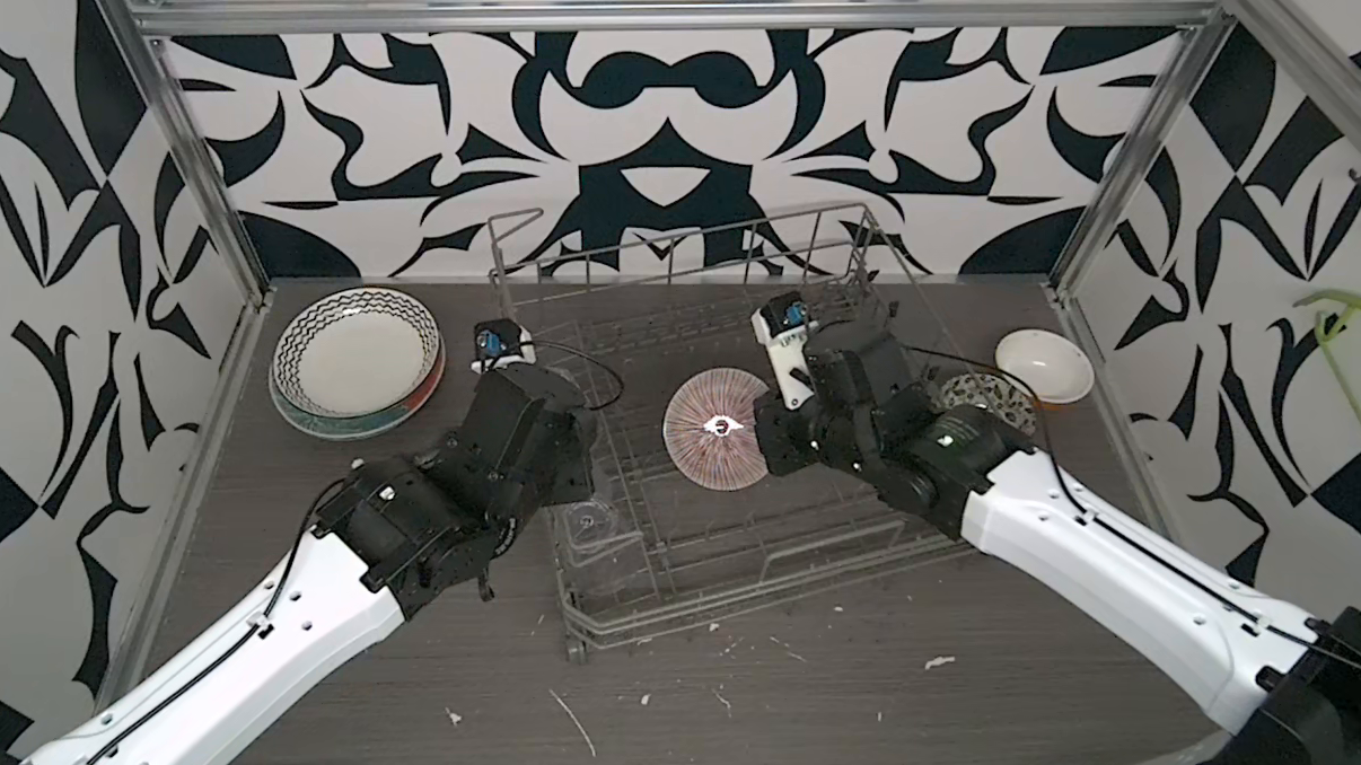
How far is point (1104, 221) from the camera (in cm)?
116.5
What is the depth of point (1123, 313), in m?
1.124
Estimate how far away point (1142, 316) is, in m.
1.118
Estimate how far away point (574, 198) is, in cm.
116.7
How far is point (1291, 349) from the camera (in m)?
0.860
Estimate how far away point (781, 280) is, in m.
1.270
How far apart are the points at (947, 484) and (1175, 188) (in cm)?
73.4
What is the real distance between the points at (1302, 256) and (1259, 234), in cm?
7.9
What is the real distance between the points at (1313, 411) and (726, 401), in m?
0.609
